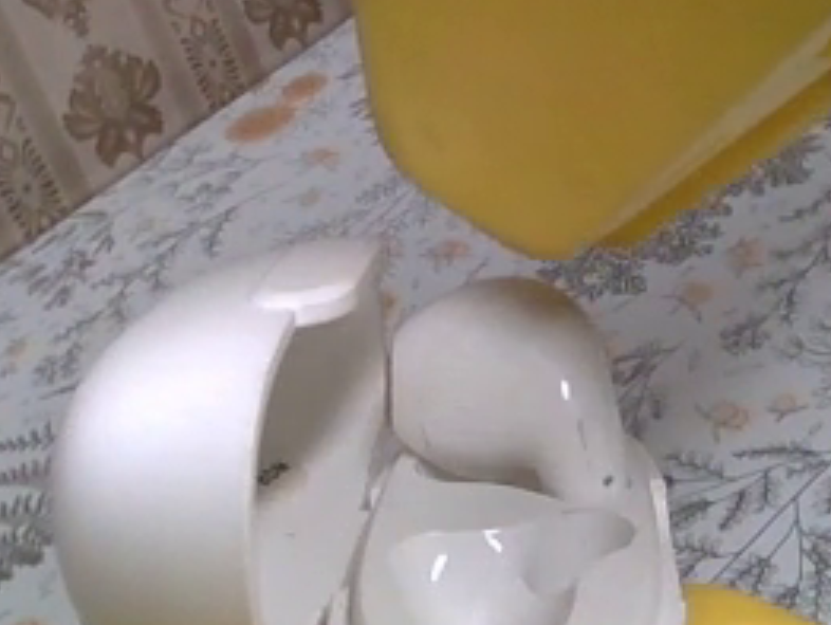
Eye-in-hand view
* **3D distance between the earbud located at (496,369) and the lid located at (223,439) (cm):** 2.5
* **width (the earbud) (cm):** 1.5
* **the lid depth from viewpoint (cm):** 6.4
